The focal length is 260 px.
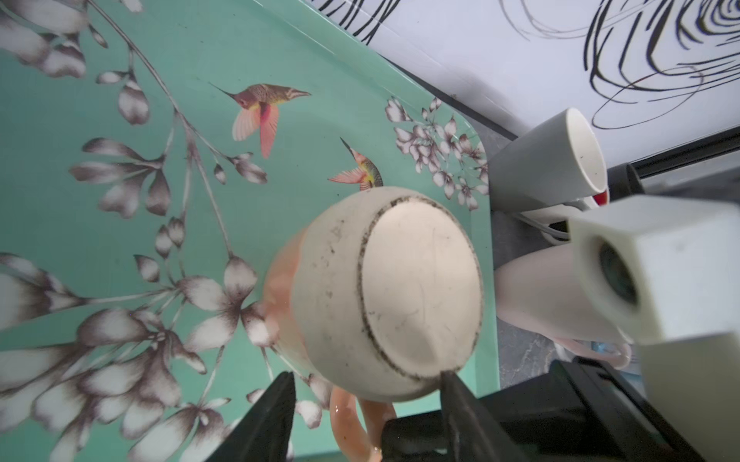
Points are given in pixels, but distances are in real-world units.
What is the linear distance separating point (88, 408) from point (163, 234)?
0.075 m

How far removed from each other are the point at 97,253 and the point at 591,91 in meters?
0.548

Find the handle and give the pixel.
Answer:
[353,424]

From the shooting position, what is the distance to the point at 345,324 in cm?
8.8

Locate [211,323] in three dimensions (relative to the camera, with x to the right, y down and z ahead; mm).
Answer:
(-84, 46, 140)

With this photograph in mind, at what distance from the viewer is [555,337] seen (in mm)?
249

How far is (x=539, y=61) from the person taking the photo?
0.324m

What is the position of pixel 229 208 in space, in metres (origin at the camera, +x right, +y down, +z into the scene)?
(-0.083, -0.014, 0.156)

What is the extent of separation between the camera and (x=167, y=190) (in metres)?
0.141

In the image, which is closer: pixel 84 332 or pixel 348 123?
pixel 84 332

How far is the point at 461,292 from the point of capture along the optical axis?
0.113 m

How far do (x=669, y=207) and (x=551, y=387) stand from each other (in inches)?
3.02

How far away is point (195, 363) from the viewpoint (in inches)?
5.22

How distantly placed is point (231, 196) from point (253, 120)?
54 millimetres

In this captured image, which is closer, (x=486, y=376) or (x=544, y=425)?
(x=544, y=425)

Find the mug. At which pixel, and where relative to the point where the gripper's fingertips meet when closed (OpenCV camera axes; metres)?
[400,287], offset (0.012, -0.031, 0.002)

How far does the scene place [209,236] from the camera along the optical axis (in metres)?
0.147

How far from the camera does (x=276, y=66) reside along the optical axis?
19.5 cm

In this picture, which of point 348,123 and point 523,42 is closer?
point 348,123
